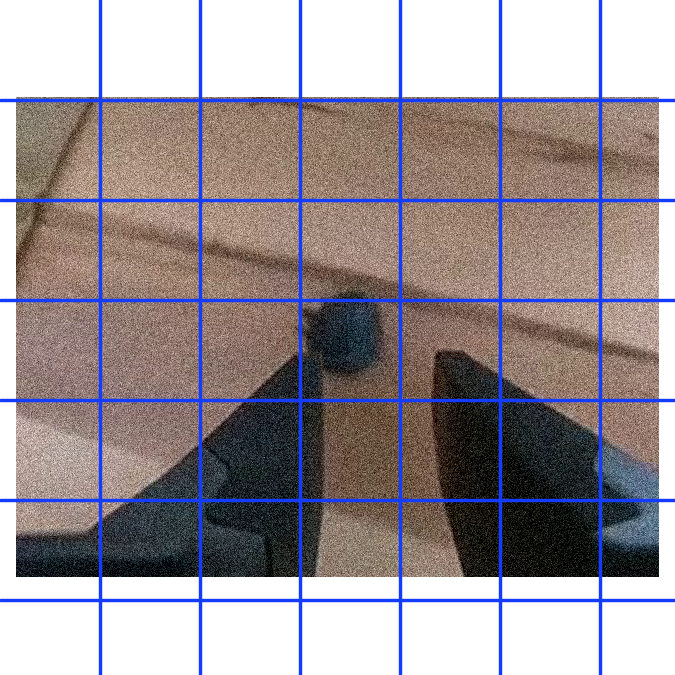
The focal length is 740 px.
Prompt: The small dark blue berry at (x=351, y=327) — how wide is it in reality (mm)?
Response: about 16 mm

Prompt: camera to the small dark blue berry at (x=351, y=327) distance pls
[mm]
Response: about 135 mm

